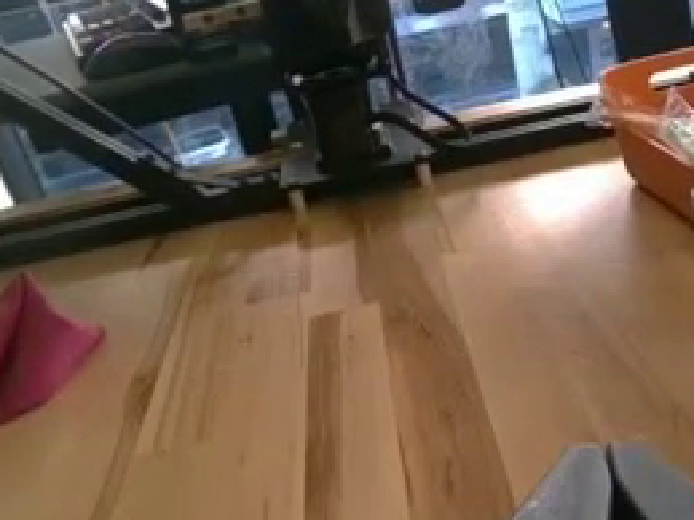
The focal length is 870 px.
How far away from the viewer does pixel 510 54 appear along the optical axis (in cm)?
365.8

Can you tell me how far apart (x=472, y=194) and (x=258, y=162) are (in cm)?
24.3

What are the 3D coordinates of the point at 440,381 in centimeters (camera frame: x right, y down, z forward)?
(5.0, 6.4, 45.0)

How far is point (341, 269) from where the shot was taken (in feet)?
2.016

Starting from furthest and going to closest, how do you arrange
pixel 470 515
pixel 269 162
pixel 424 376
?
pixel 269 162
pixel 424 376
pixel 470 515

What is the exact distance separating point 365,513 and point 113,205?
52.0 cm

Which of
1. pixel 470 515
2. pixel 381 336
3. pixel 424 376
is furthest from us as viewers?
pixel 381 336

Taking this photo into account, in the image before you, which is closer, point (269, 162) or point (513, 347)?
point (513, 347)

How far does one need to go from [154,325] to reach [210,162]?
333 mm

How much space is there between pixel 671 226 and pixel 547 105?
28.4 cm

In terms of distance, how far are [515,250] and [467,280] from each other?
46 millimetres

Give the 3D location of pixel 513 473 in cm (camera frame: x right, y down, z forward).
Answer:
(7.2, 9.2, 36.5)

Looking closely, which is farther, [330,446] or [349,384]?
[349,384]

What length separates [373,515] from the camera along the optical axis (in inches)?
14.39

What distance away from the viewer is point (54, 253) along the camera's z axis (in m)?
0.780

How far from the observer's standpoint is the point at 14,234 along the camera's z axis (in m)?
0.802

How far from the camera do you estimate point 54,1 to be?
142.93 inches

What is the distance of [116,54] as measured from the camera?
3.772ft

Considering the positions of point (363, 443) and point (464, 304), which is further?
point (464, 304)

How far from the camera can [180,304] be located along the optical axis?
2.049ft

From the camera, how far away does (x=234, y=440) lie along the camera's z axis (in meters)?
0.450

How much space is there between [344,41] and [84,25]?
95.3cm

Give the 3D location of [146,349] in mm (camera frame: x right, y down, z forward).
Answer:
(-120, 57, 570)
